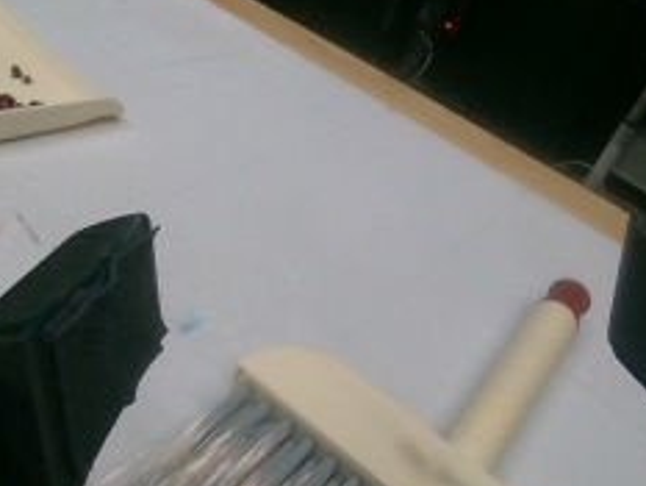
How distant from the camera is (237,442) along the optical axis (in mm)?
195

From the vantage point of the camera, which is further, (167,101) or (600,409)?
(167,101)

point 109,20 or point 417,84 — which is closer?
point 109,20

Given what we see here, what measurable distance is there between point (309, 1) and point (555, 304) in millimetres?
1405

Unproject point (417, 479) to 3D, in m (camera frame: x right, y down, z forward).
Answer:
(0.030, 0.076, 0.194)

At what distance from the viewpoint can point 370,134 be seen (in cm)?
42.3

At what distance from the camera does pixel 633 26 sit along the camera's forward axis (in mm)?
1502

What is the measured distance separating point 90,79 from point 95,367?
348mm

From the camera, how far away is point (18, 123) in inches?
12.11

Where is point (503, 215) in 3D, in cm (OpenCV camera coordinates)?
(11.6, -1.8, 38.4)

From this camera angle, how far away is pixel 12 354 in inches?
2.52

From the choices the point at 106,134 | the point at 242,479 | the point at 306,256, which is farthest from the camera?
the point at 106,134

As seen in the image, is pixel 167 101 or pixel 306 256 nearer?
pixel 306 256

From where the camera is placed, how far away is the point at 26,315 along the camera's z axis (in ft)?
0.225

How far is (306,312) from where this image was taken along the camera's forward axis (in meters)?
0.273

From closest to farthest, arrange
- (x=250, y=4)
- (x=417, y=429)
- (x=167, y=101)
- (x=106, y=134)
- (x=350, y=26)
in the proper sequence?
(x=417, y=429)
(x=106, y=134)
(x=167, y=101)
(x=250, y=4)
(x=350, y=26)

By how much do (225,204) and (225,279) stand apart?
0.190 feet

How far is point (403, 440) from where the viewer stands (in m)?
0.204

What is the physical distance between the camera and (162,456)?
0.187m

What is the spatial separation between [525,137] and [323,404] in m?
1.786

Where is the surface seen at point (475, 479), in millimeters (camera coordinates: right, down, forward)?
(50, 78, 199)

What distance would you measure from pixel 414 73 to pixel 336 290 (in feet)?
5.832

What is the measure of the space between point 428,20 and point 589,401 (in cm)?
185.9
